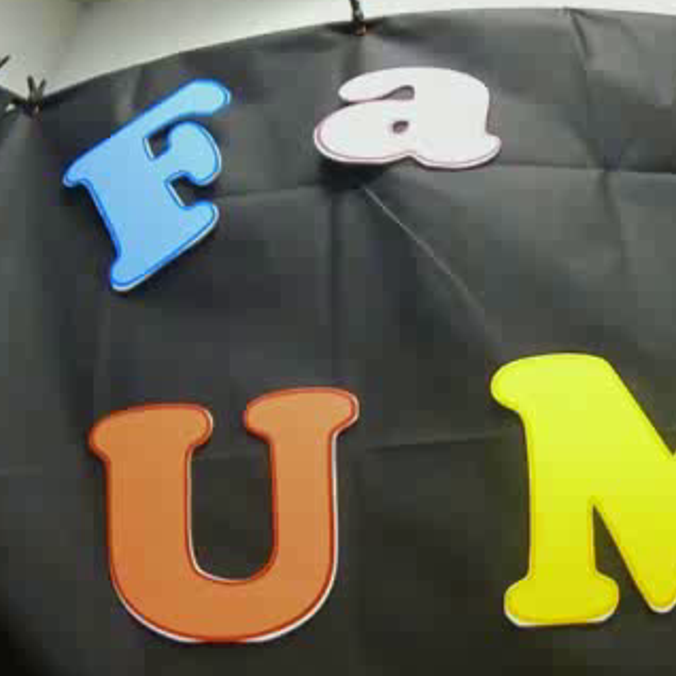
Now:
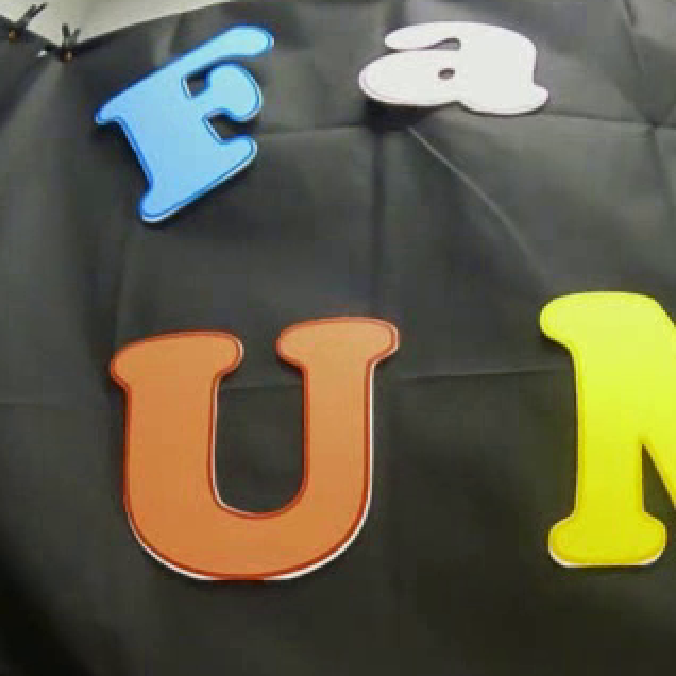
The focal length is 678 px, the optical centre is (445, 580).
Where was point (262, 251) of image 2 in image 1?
[228, 319]
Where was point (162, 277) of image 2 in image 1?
[134, 346]
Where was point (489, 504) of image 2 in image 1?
[450, 567]
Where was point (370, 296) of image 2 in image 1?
[332, 363]
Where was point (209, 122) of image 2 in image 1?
[171, 185]
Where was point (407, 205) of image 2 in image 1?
[363, 267]
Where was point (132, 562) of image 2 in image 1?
[120, 625]
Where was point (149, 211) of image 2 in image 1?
[118, 280]
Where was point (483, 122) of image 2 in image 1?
[435, 177]
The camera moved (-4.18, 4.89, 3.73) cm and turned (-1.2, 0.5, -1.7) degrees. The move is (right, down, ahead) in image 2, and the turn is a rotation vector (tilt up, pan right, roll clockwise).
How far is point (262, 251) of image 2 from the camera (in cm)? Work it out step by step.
In image 1: (228, 319)
Lens distortion: too large to triangulate
Depth ~ 61.4 cm
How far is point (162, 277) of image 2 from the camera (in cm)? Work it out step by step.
In image 1: (134, 346)
Lens distortion: too large to triangulate
Depth ~ 61.7 cm
